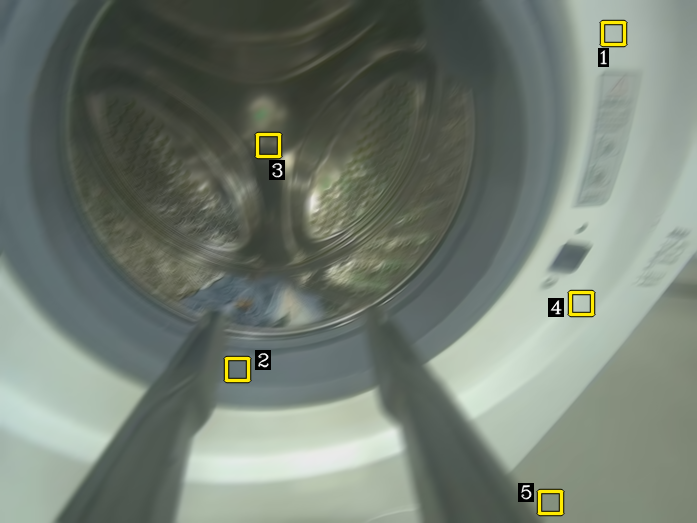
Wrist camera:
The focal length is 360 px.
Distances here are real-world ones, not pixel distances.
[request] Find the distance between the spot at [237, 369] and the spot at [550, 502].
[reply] The straight-line distance between the spot at [237, 369] and the spot at [550, 502] is 59.1 centimetres.
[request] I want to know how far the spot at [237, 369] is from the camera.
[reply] The distance between the lens and the spot at [237, 369] is 26.9 centimetres.
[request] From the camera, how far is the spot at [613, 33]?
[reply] The distance between the camera and the spot at [613, 33] comes out to 18.1 centimetres.
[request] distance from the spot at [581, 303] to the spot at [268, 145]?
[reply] The vector from the spot at [581, 303] to the spot at [268, 145] has a length of 37.5 centimetres.
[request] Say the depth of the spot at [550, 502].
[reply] Relative to the camera, the spot at [550, 502] sits at a depth of 58.8 centimetres.
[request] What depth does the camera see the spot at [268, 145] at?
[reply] The distance between the camera and the spot at [268, 145] comes out to 46.0 centimetres.
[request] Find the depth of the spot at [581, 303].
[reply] Measured from the camera, the spot at [581, 303] is 28.1 centimetres away.
